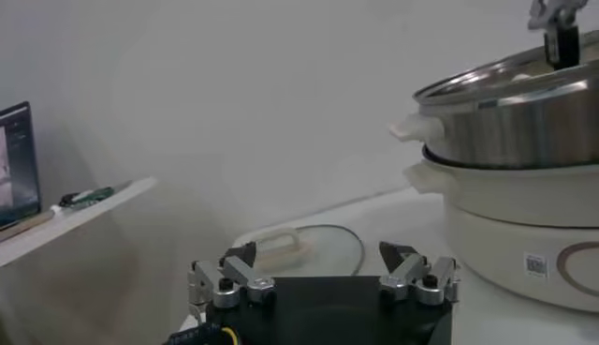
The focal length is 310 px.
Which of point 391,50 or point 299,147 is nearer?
point 391,50

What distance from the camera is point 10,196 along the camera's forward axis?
66.8 cm

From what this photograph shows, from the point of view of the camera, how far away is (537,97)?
0.228 metres

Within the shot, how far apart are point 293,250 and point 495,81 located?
0.400 m

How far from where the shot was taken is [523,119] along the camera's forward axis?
0.239m

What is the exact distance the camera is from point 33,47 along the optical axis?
698mm

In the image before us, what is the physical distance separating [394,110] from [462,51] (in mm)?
171

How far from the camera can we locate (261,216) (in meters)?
0.756

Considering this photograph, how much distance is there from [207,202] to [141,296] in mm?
364

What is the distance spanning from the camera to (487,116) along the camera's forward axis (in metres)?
0.259

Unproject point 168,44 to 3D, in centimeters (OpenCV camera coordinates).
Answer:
(-29.4, -28.5, 66.6)

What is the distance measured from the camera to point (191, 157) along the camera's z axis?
733 millimetres

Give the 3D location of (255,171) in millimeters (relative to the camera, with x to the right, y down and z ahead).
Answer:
(-109, -10, 725)

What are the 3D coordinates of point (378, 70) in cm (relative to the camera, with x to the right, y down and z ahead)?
(15.8, -21.6, 63.6)

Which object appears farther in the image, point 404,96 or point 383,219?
point 404,96

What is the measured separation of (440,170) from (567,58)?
14.1 cm

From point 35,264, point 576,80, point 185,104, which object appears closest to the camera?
point 576,80

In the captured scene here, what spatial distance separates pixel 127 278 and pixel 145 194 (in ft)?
0.877

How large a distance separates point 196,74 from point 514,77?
1.953 feet

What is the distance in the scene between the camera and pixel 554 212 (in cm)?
25.3

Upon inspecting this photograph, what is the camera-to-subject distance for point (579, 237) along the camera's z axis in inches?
9.81

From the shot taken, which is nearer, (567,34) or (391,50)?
(567,34)

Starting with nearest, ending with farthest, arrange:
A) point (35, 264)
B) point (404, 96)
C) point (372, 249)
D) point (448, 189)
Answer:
point (448, 189), point (372, 249), point (404, 96), point (35, 264)
